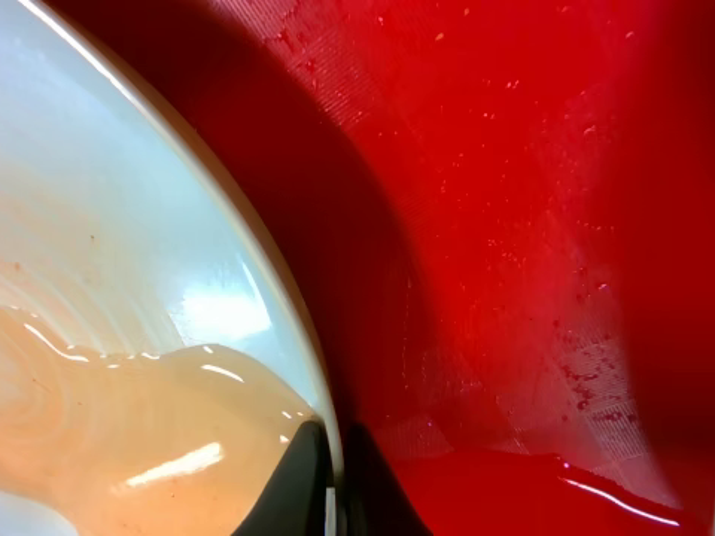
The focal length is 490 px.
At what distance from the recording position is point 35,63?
0.074m

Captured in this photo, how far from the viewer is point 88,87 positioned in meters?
0.074

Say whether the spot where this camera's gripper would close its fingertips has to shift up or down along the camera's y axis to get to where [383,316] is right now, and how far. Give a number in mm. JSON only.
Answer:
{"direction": "up", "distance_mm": 26}

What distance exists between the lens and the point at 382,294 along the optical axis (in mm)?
88

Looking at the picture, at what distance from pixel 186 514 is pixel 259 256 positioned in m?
0.077

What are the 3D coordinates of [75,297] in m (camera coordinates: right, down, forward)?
(-0.058, 0.006, 0.096)

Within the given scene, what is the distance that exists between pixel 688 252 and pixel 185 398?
0.096 m

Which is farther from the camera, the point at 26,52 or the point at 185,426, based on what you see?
the point at 185,426

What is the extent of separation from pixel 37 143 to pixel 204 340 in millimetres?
46

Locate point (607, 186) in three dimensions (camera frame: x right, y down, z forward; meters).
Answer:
(0.037, -0.012, 0.073)

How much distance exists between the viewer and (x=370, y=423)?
0.330ft

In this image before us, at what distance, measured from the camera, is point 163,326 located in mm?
94

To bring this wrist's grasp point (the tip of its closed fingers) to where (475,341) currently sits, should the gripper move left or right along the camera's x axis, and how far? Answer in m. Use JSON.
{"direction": "right", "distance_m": 0.026}

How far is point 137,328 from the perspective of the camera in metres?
0.096

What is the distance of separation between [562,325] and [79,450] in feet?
0.378

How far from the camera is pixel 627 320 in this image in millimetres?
81

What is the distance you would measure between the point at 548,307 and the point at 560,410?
2.2 centimetres

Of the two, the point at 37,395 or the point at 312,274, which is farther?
the point at 37,395

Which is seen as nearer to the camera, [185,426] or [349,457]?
[349,457]

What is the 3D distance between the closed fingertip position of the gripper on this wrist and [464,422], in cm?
2.6

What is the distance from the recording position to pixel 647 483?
0.095 metres

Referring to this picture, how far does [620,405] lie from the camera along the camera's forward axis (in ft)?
0.291

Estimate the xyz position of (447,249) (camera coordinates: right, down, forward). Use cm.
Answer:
(1.5, -0.3, 8.2)

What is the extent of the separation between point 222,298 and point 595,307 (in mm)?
64

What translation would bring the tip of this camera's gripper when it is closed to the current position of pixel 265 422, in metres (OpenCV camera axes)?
(-0.014, -0.003, 0.005)
